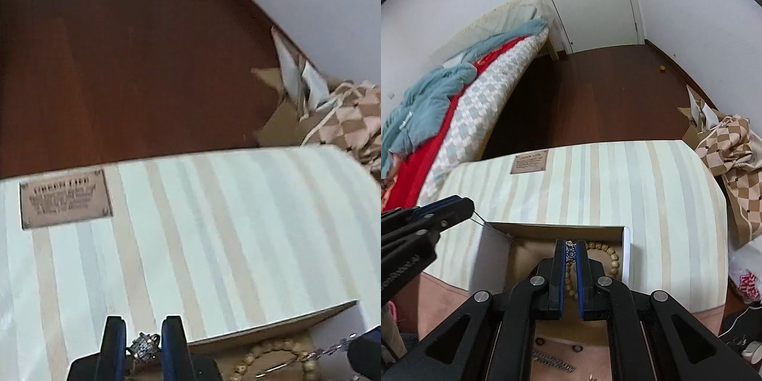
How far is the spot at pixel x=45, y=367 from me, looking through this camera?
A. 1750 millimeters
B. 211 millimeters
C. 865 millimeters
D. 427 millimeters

B. 211 millimeters

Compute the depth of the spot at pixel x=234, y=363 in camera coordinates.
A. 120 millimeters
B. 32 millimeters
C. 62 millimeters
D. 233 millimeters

D. 233 millimeters

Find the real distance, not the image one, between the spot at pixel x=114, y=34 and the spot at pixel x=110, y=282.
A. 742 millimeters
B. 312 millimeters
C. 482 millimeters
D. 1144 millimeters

D. 1144 millimeters

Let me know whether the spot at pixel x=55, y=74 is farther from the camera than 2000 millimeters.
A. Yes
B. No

B. No

